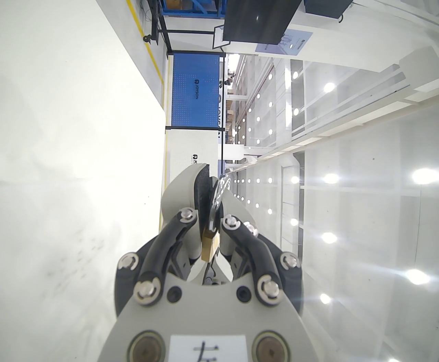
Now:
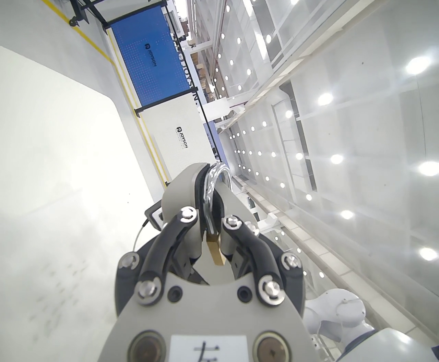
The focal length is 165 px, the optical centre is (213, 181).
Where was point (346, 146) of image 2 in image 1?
[341, 227]
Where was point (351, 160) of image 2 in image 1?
[342, 244]
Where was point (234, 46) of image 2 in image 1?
[265, 107]
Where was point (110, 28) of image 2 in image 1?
[172, 56]
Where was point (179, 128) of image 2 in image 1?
[195, 155]
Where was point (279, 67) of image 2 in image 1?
[297, 137]
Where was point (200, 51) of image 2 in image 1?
[235, 100]
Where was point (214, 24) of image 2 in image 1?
[254, 84]
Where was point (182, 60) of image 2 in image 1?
[220, 102]
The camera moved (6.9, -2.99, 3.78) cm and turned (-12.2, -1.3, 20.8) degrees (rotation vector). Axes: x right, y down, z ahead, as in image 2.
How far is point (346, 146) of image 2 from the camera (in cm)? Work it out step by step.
In image 1: (341, 227)
Lens distortion: too large to triangulate
Estimated depth ≈ 356.1 cm
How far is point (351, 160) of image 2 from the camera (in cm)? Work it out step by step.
In image 1: (342, 244)
Lens distortion: too large to triangulate
Estimated depth ≈ 356.4 cm
